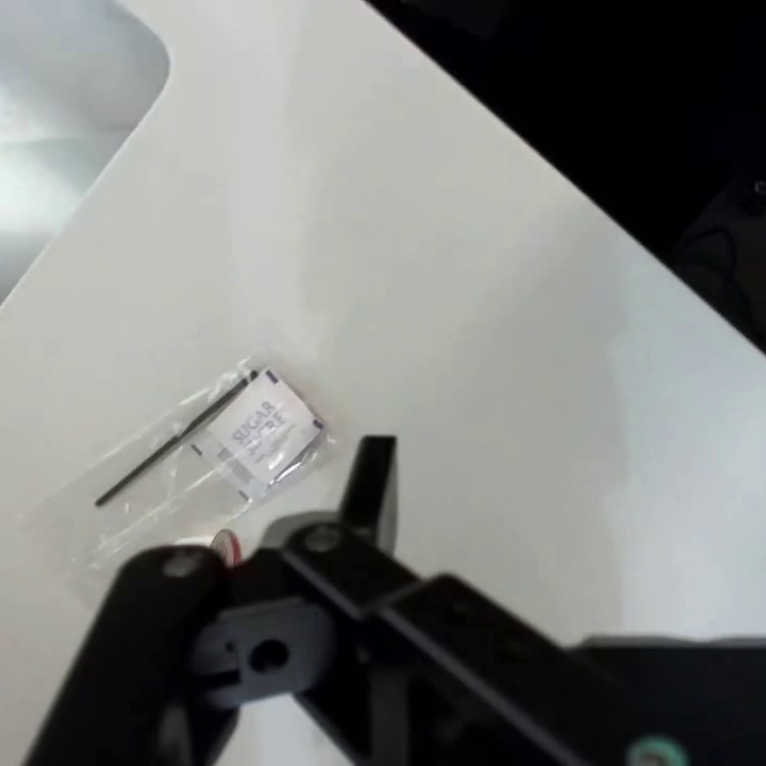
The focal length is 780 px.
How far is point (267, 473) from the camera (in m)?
0.423
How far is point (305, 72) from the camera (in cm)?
39.8
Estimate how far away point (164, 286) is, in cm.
41.5
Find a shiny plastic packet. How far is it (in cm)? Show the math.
Position in the image: (237, 439)
Opposite edges: (145, 428), (215, 533)
Span in the image = sqrt((215 - 145)**2 + (533 - 428)**2) = 126 px
Physical span ~ 7.0 cm
Distance = focal length * physical span / span in the image = 780 * 7.0 / 126 = 43.3 cm
